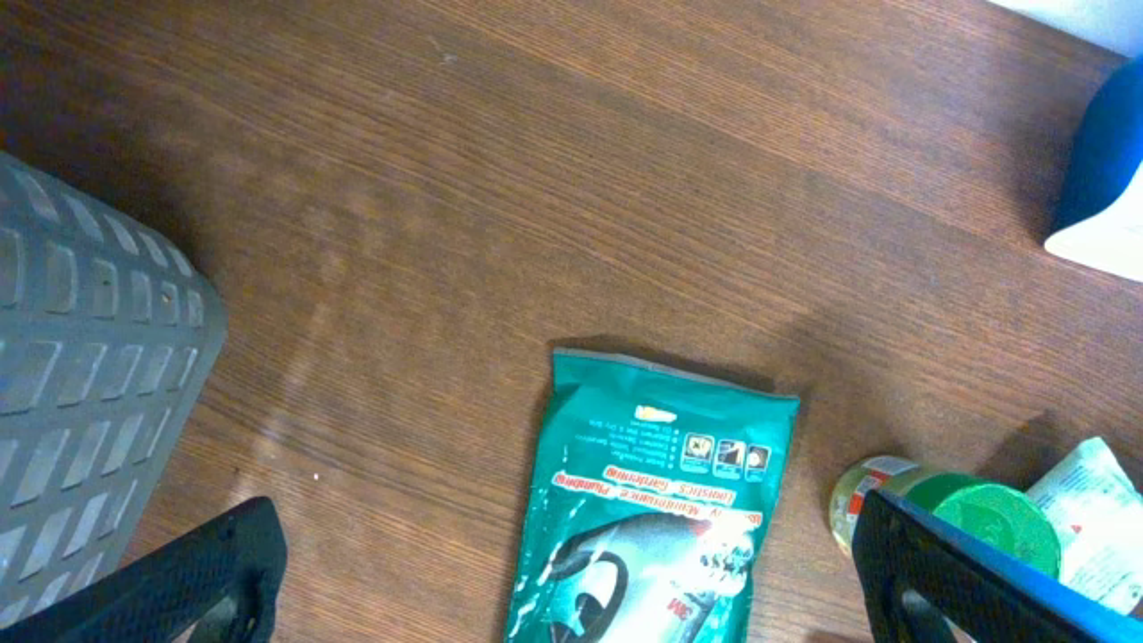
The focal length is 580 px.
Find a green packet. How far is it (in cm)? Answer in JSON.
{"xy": [665, 440], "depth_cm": 31.2}
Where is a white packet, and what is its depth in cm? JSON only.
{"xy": [1090, 501], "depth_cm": 31.7}
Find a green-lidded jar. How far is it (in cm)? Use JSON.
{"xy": [974, 502], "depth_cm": 25.6}
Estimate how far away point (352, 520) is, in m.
0.324
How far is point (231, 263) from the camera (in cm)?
33.3
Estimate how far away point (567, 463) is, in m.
0.318
